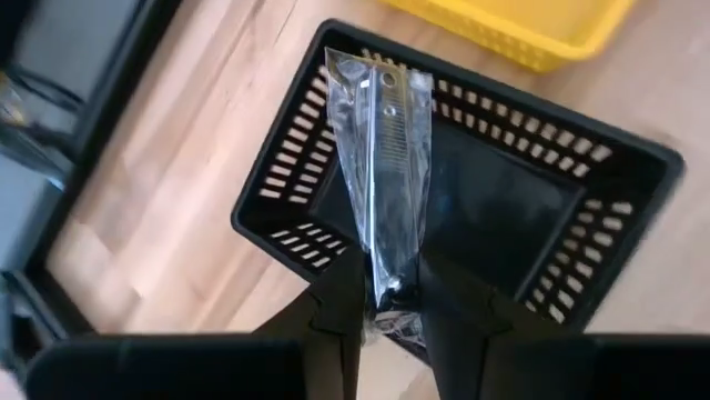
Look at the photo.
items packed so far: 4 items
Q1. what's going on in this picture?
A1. a black gripper is holding a comb in clear plastic wrap over a black basket on a wooden surface, with part of a yellow container nearby.

Q2. Is the black bin at (466, 211) less than 0.46 m from the camera?
A2. yes

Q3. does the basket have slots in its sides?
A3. yes, there are rows of small slots in its sides.

Q4. Depth of the comb at (385, 167) from the viewer?
A4. Roughly 0.099 m from the viewpoint.

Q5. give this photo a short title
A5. gripper holding a wrapped comb

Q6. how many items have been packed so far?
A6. 4 items have been packed so far.

